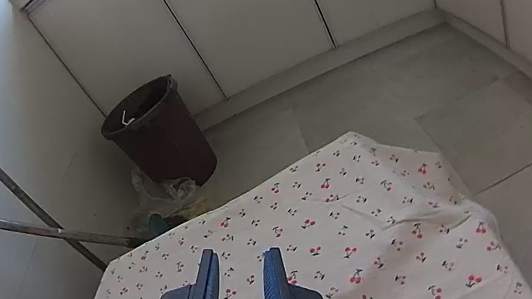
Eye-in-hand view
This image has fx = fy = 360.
[request] Which half of the photo could be discarded by mistake without losing the bin located at (153, 126), left or right?
[reply] Right.
[request] If this photo were mirrored left to right, would the bin located at (153, 126) end up on the left half?
[reply] No.
